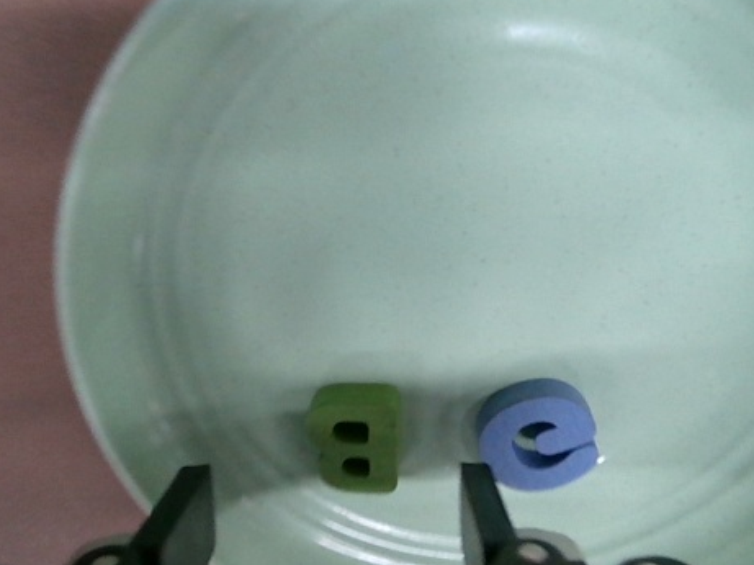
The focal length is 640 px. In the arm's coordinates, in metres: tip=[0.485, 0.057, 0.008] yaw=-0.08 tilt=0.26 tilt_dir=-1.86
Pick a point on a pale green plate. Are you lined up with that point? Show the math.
Pale green plate: pixel (458, 130)
Where the gripper would land: (337, 473)
Offset right in the image ≈ 0.029 m
Offset up in the image ≈ 0.091 m
Image right, in the arm's axes = (cos(yaw), sin(yaw)) = (cos(-0.08), sin(-0.08)) = (0.997, -0.080)
Image up, in the arm's axes = (-sin(yaw), cos(yaw)) = (0.080, 0.997)
Move = offset right × image right + offset up × image up = 0.029 × (0.997, -0.080) + 0.091 × (0.080, 0.997) = (0.036, 0.088) m
New position = tip + move = (0.485, 0.057) + (0.036, 0.088) = (0.521, 0.145) m
Length of the move = √(0.036² + 0.088²) = 0.095 m
Lined up (within 0.02 m)? 0.095 ≥ 0.02, so no
